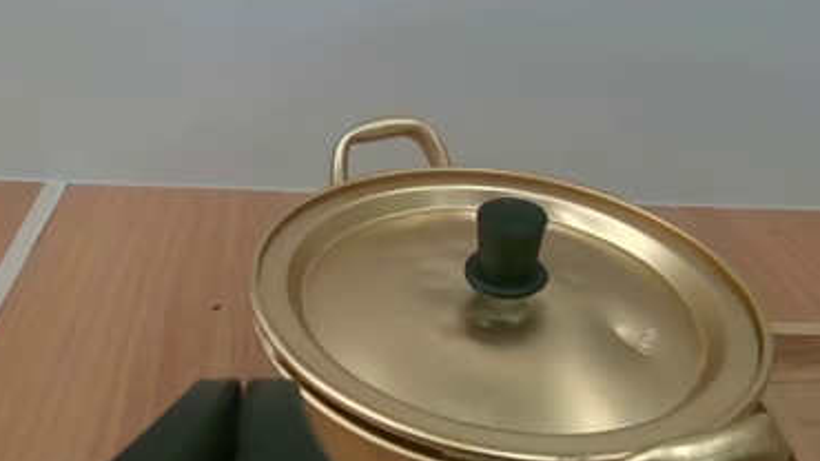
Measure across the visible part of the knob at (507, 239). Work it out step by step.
Actual span ≈ 3.3 cm
Endpoints: (507, 198), (507, 298)
Span in the image = 298 - 198 = 100 px
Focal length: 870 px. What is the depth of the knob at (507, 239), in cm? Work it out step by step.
Depth = focal length × actual span / span in the image = 870 × 3.3 / 100 = 28.7 cm
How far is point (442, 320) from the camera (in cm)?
27.4
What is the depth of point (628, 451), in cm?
22.0
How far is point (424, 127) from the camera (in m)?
0.375
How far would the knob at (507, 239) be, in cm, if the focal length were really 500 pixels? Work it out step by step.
Depth = focal length × actual span / span in the image = 500 × 3.3 / 100 = 16.5 cm
